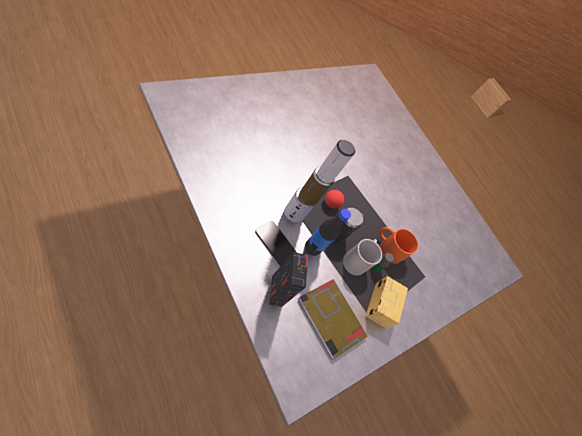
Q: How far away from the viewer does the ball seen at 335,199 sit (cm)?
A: 127.9
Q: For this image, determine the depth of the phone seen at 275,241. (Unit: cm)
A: 118.3
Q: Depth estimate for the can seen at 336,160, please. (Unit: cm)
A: 98.0
